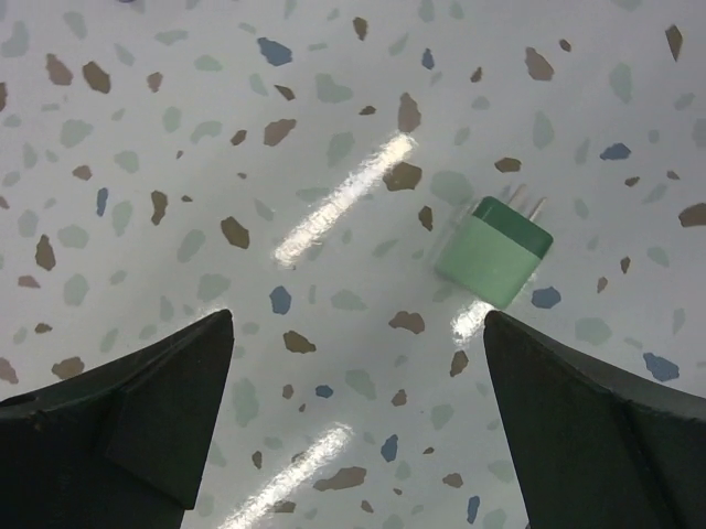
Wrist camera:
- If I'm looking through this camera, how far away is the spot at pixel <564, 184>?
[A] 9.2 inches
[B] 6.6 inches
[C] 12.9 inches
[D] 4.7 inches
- A
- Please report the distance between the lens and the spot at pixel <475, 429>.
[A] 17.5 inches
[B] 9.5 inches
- B
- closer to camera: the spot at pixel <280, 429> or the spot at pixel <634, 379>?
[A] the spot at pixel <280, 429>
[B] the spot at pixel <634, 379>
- B
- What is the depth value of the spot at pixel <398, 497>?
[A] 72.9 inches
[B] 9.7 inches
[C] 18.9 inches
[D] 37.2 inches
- B
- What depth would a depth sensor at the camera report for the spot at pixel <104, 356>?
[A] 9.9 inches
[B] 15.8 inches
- A
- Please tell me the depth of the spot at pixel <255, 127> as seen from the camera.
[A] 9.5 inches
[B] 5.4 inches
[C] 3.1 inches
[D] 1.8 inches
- A
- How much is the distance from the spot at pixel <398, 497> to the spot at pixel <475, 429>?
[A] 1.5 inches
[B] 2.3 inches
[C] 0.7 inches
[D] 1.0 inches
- B
